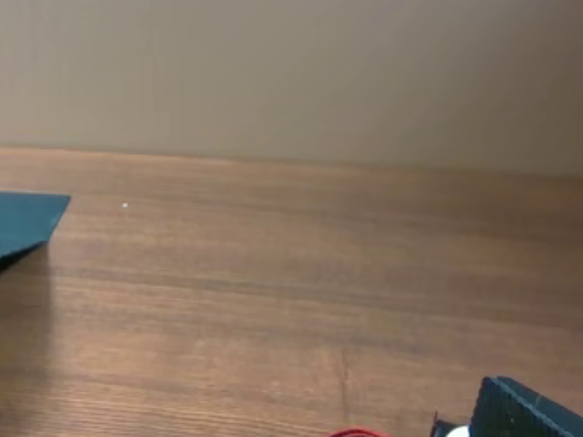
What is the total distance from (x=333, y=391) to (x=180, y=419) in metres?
0.093

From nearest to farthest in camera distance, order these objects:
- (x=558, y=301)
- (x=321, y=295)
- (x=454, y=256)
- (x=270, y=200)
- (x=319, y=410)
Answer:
(x=319, y=410) < (x=321, y=295) < (x=558, y=301) < (x=454, y=256) < (x=270, y=200)

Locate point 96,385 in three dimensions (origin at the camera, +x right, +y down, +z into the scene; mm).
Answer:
(-116, 99, 336)

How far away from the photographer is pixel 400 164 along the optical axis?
2.149 ft

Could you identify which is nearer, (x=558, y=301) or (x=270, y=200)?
(x=558, y=301)

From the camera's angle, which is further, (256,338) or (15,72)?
(15,72)

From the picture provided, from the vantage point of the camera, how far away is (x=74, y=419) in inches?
12.37

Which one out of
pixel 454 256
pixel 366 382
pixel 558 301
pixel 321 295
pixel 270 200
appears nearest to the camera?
pixel 366 382

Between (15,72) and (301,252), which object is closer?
(301,252)

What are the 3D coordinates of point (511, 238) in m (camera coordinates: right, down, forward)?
(0.187, 0.016, 0.546)

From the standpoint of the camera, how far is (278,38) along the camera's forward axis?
0.573 meters

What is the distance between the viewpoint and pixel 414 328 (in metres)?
0.423

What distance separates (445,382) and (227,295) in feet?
0.498

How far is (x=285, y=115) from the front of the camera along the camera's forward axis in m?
0.616

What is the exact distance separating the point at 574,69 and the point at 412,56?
157mm

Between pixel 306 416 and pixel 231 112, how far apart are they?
35.6cm

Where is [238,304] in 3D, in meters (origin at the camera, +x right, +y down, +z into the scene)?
(-0.039, 0.061, 0.419)

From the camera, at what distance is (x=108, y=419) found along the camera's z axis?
31.8 cm

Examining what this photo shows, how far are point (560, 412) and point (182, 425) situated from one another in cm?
27.0

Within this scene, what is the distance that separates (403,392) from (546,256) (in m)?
0.224

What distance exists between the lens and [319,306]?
429 millimetres

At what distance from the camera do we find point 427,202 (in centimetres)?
58.8

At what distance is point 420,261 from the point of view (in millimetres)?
497
